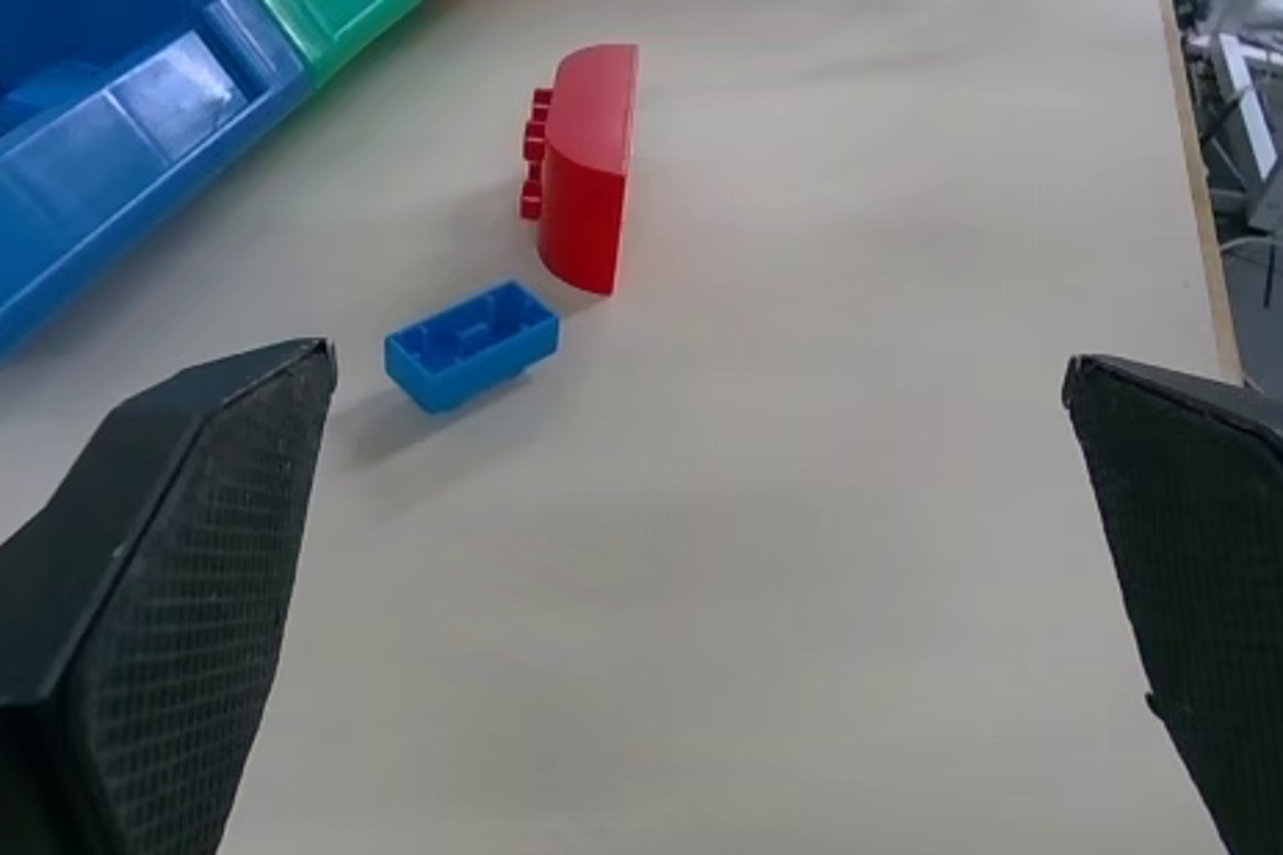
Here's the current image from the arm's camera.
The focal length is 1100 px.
Splitting the image down the middle and listing items per half, on which half's list, left or right, does the blue block at pixel (446, 358) not appear?

Right.

Measuring in pixels up from the bottom edge of the photo, is the blue block at pixel (446, 358) at a greater height than the red block at pixel (582, 117)?

No.

If the image is read out row by row starting from the top, is the red block at pixel (582, 117) reached before the blue block at pixel (446, 358)?

Yes.

